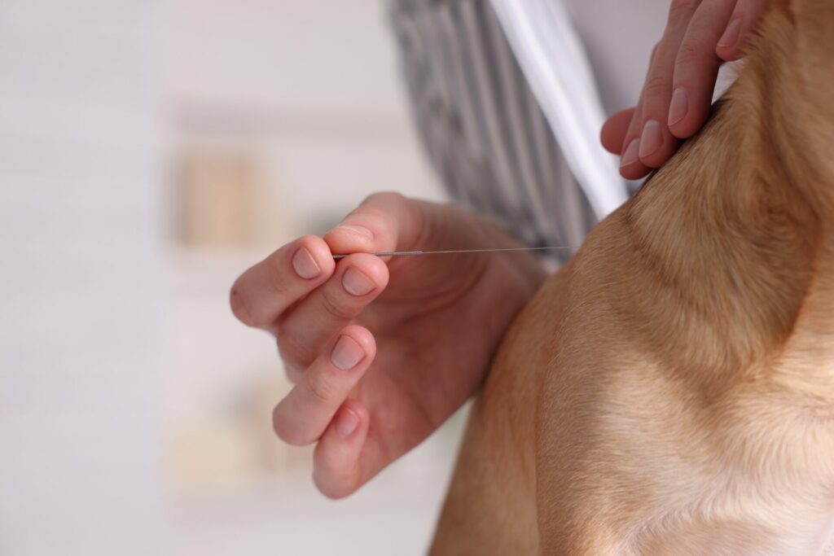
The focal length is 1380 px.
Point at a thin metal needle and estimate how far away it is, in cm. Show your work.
Position in the image: (454, 251)
Edge pixels: (333, 256), (578, 247)
Span in pixels = sqrt((578 - 333)**2 + (256 - 247)**2) = 245 px
Actual span ~ 7.5 cm
Depth = focal length * actual span / span in pixels = 1380 * 7.5 / 245 = 42.2 cm
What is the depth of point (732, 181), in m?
0.368
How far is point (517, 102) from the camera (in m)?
0.594
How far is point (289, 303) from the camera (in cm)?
44.4
